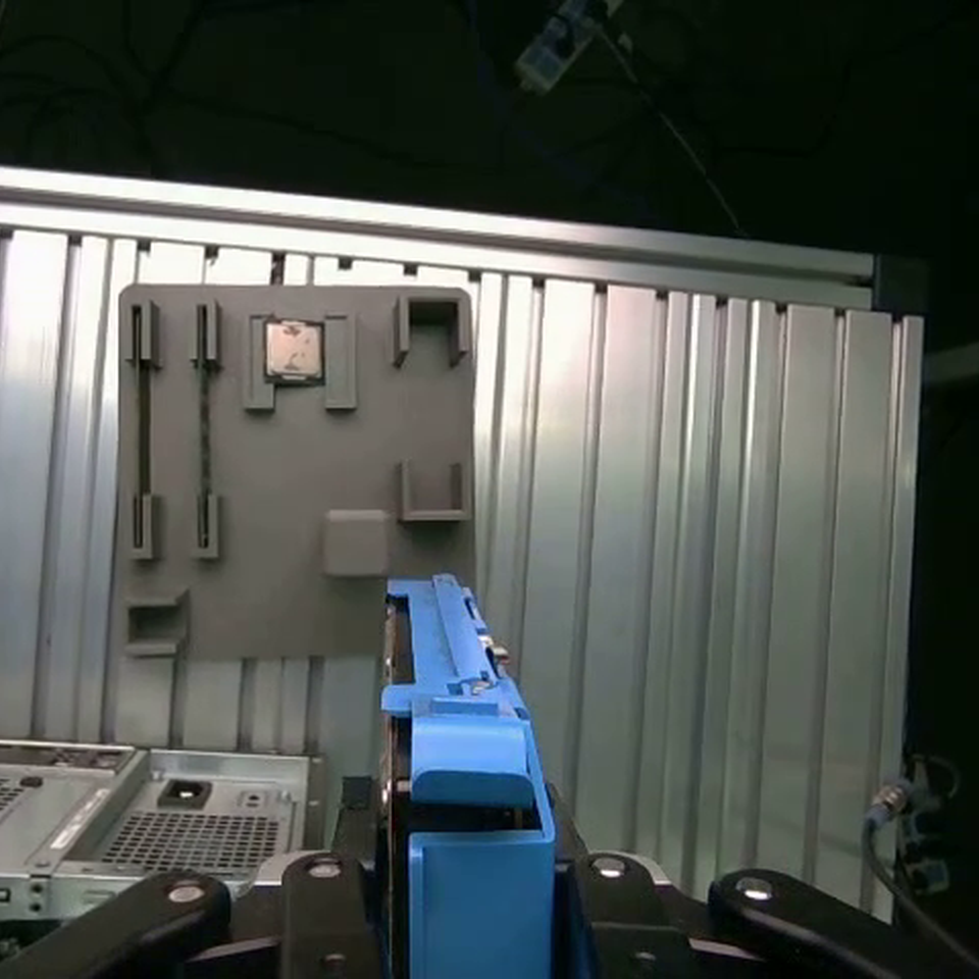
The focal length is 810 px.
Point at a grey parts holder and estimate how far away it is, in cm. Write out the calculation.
Position in the image: (296, 419)
Opposite edges: (293, 654), (296, 287)
Apparent size = √((296 − 293)² + (654 − 287)²) = 367 px
True size ≈ 21.7 cm
Distance = focal length × true size ÷ apparent size = 810 × 21.7 ÷ 367 = 47.9 cm
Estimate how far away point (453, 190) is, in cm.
136.4
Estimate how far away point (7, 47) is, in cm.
129.6
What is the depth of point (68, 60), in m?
1.302
